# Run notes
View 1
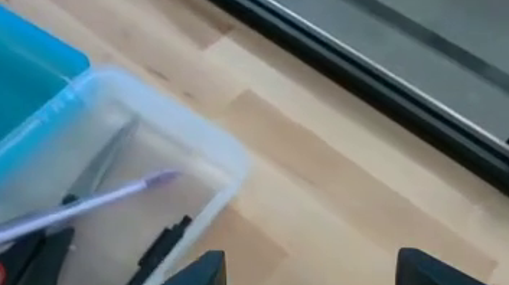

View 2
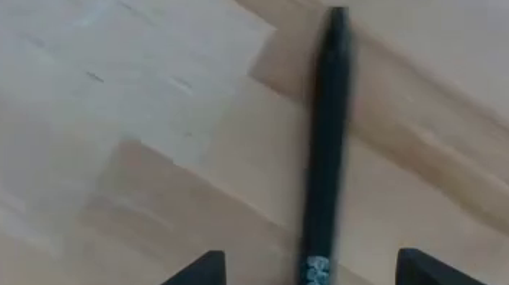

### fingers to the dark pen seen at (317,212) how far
Around 0.9in, I'd say.

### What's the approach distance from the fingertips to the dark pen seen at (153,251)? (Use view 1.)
Something like 6.4in.

